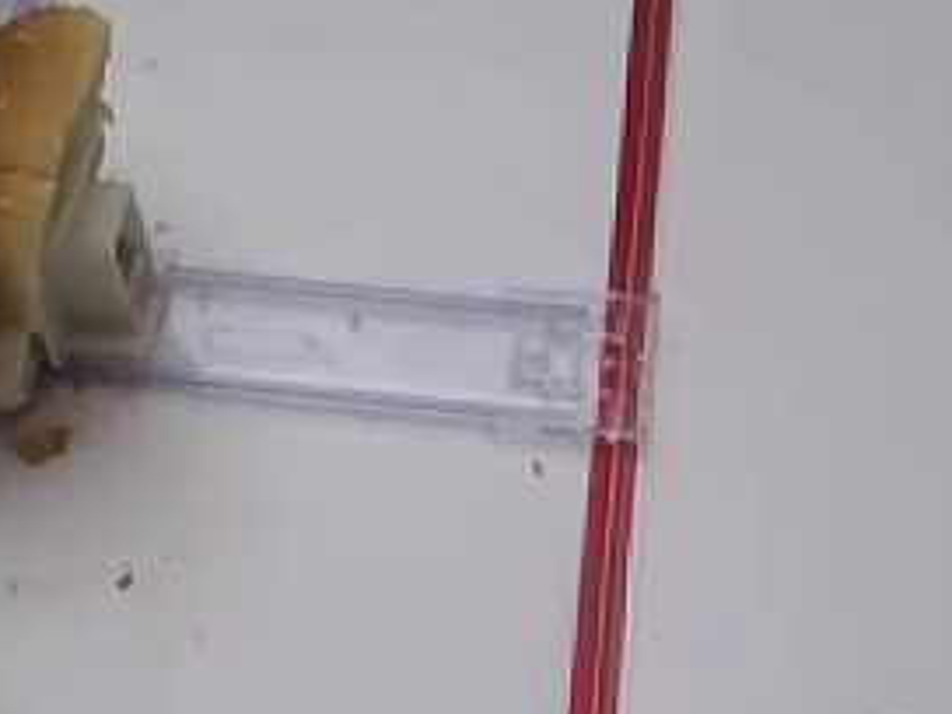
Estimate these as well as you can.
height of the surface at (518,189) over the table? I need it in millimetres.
Around 0 millimetres.
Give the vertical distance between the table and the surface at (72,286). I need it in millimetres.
Around 34 millimetres.
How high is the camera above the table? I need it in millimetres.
Around 334 millimetres.
